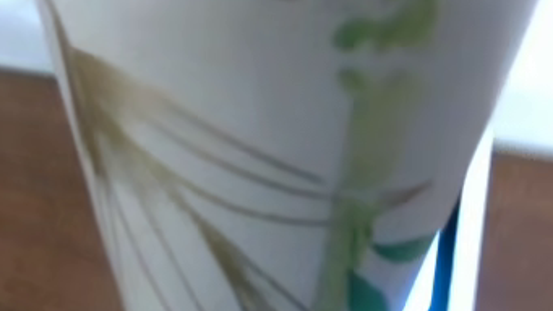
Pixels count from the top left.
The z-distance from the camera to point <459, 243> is 7 inches.
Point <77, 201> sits 12 inches from the camera.
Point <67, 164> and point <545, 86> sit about 10 inches from each other.
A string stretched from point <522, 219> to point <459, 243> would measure 3 inches.
